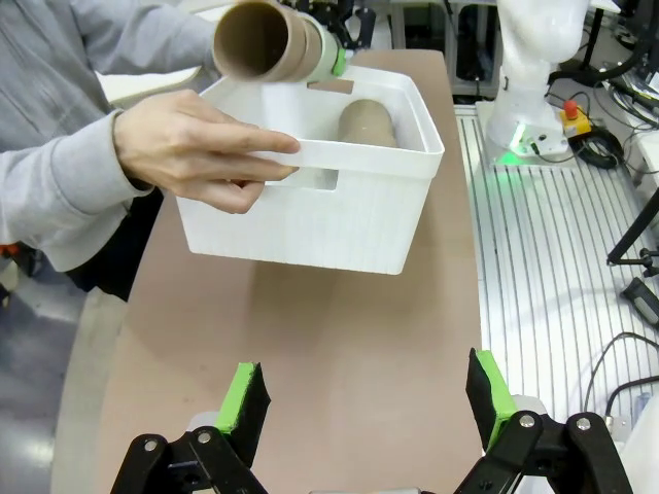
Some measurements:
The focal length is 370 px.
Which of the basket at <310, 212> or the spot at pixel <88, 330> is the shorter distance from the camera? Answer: the basket at <310, 212>
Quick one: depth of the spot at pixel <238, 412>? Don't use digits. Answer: ten centimetres
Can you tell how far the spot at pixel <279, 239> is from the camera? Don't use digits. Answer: thirty-eight centimetres
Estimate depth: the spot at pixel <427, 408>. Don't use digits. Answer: forty-seven centimetres
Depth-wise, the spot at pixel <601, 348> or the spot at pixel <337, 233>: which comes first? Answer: the spot at pixel <337, 233>
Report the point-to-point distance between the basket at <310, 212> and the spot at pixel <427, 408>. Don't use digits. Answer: thirty-one centimetres
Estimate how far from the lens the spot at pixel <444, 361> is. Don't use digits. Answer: forty-nine centimetres
